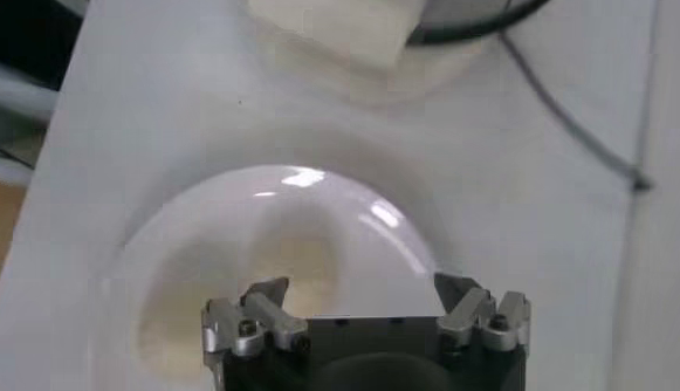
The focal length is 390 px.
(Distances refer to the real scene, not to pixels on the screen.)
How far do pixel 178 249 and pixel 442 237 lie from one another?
25.4 cm

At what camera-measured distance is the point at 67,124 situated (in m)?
0.368

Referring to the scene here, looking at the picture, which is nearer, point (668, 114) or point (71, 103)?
point (71, 103)

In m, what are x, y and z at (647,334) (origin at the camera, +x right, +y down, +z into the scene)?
(0.338, 0.152, 0.409)

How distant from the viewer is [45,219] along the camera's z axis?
356 mm

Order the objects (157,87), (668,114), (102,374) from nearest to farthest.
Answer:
(102,374)
(157,87)
(668,114)

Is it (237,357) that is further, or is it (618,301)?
(618,301)

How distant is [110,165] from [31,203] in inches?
2.91

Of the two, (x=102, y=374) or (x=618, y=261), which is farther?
(x=618, y=261)

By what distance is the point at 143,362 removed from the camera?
343 mm

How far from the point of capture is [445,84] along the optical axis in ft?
1.359

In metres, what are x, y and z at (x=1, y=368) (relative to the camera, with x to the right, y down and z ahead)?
(-0.288, 0.147, 0.339)

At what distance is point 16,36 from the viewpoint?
75.7 cm

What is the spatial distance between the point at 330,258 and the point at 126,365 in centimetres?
19.9

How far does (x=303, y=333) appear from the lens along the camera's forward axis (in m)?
0.149

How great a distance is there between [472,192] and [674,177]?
9.83 inches

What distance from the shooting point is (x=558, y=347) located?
397mm

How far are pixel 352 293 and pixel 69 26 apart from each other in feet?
2.819

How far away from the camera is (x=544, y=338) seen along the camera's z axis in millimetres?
396

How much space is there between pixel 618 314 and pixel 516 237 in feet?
0.472

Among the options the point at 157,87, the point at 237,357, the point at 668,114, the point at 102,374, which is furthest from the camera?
the point at 668,114

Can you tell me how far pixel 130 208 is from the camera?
1.199ft

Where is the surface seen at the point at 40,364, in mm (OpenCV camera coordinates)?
(-259, 146, 342)
